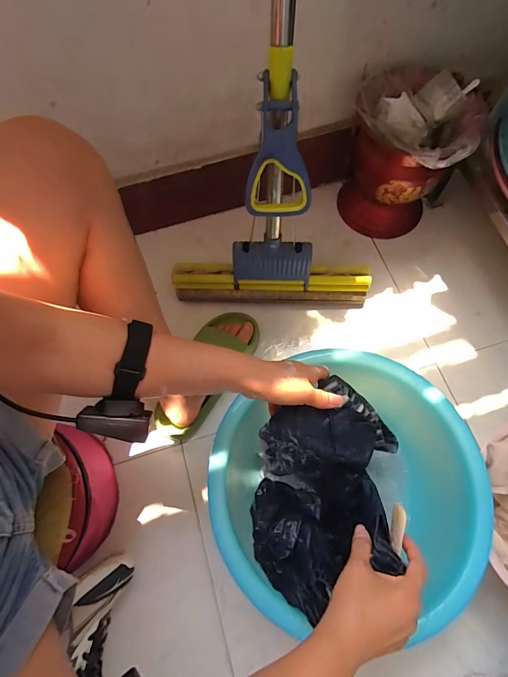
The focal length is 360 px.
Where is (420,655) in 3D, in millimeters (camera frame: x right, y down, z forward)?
(259, 495, 560)

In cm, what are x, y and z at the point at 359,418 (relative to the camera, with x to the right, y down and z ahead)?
(13.5, 10.1, 45.7)

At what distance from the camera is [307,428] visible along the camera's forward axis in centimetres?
44.2

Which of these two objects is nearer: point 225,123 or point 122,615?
point 122,615

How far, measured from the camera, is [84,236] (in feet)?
1.353

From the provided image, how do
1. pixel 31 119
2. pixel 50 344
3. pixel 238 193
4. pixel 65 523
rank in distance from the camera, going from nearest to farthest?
pixel 50 344 → pixel 31 119 → pixel 65 523 → pixel 238 193

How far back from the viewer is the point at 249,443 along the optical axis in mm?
619

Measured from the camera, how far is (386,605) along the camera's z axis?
337 millimetres

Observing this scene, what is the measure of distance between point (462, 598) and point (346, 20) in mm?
874

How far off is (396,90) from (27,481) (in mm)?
829

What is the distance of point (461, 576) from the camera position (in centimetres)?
45.6

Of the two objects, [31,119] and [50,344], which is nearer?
[50,344]

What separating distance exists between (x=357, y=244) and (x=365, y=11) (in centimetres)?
38.9

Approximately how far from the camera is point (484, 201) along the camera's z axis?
2.390 ft

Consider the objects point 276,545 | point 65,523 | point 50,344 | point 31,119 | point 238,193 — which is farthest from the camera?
point 238,193

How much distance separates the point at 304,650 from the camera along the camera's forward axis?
1.010 feet

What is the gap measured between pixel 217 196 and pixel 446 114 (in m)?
0.470

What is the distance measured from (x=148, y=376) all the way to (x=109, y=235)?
0.180 metres

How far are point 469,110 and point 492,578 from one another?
0.783 metres

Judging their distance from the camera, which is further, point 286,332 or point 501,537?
point 286,332

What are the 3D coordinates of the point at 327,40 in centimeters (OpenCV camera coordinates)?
(12.7, -51.5, 62.1)

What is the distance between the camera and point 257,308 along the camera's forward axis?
74.2 centimetres

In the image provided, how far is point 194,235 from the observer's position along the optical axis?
2.740 ft
